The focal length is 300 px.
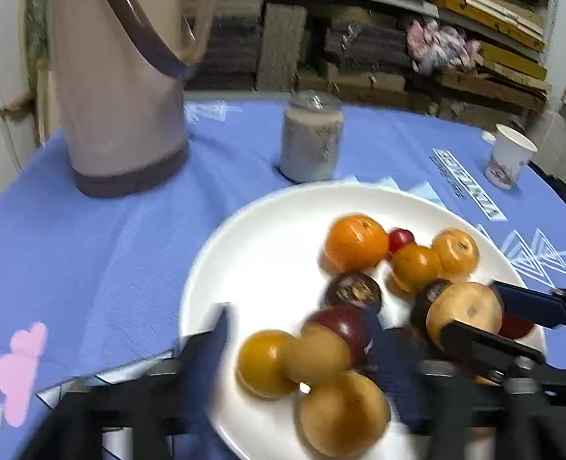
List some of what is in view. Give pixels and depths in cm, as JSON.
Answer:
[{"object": "beige thermos", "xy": [122, 46], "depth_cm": 20.0}, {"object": "white plate", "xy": [259, 252], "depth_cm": 22.7}, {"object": "large tan fruit", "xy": [463, 314], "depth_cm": 13.0}, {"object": "paper cup", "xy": [508, 156], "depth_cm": 34.5}, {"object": "drink can", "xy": [311, 137], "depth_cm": 29.0}, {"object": "small tan fruit", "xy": [318, 353], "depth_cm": 12.5}]

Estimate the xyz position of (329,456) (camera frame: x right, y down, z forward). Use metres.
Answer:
(0.023, 0.119, 0.125)

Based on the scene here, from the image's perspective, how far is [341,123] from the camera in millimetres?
292

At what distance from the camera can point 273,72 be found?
115.6 centimetres

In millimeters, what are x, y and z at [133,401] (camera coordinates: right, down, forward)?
(-41, 46, 65)

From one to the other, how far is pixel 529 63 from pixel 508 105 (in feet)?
0.914

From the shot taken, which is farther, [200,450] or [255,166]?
[255,166]

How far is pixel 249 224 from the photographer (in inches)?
8.96

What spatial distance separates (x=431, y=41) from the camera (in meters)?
0.977

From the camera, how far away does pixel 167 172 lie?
0.317 metres

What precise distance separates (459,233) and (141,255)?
263mm

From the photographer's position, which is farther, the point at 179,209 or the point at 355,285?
the point at 179,209

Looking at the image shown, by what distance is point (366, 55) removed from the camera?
3.539 feet

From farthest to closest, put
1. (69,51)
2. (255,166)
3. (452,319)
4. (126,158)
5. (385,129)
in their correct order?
(385,129) > (255,166) > (126,158) > (69,51) > (452,319)

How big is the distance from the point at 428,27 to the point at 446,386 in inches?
56.51

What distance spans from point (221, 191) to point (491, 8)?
147.2 cm

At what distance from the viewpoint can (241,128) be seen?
41.6 cm

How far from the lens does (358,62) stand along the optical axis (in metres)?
1.100
